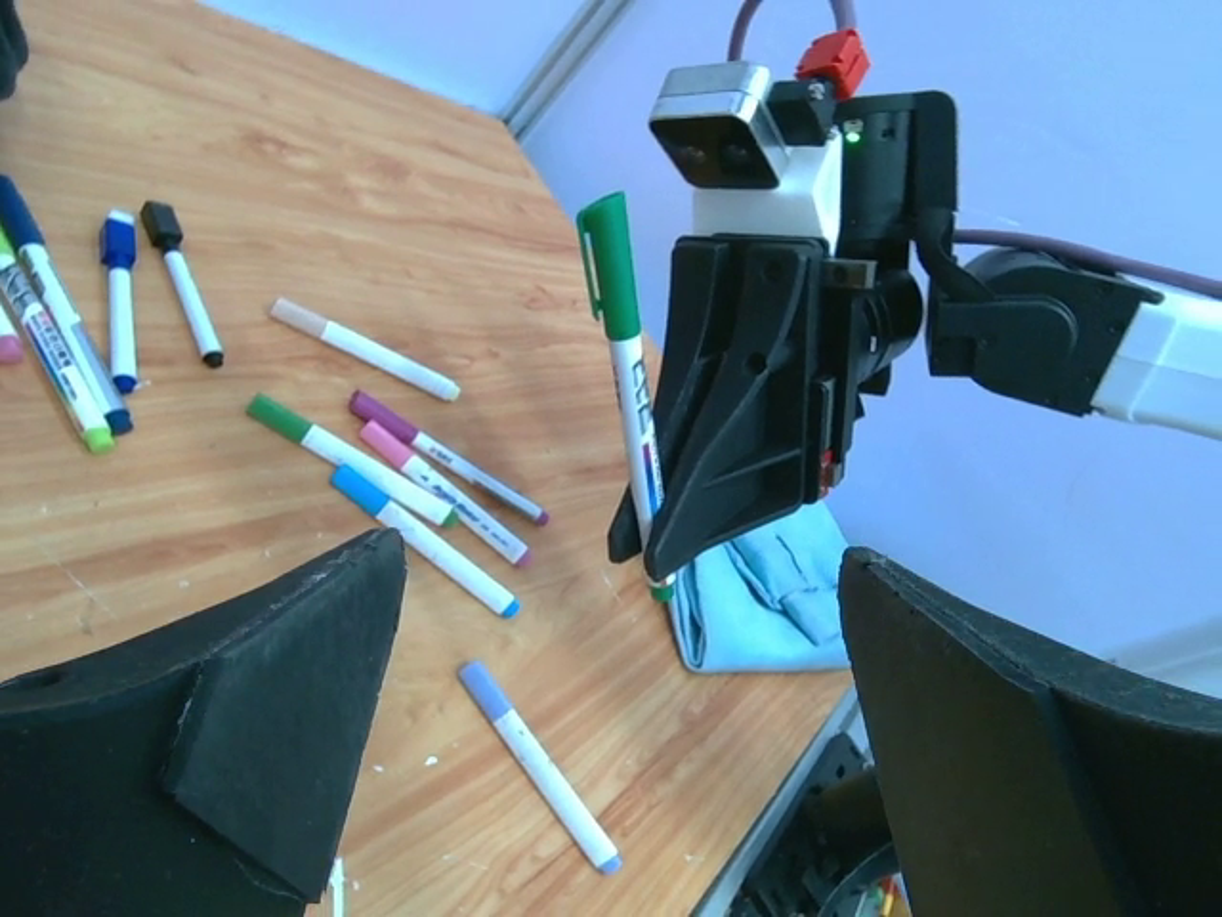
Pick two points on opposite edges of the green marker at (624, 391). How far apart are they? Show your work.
Physical size ≈ 11.3 cm
Edge pixels: (599, 199), (644, 544)
Apparent size = √((644 − 599)² + (544 − 199)²) = 348 px
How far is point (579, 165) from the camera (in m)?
0.88
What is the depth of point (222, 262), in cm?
42.2
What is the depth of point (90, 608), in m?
0.27
